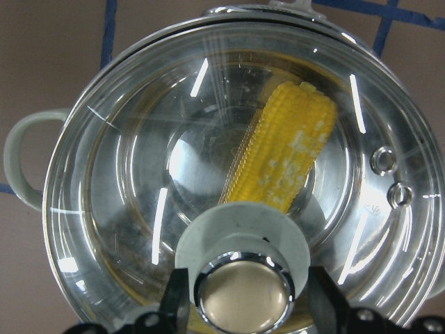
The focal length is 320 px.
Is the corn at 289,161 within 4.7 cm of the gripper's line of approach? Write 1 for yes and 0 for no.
0

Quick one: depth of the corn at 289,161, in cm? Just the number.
22.5

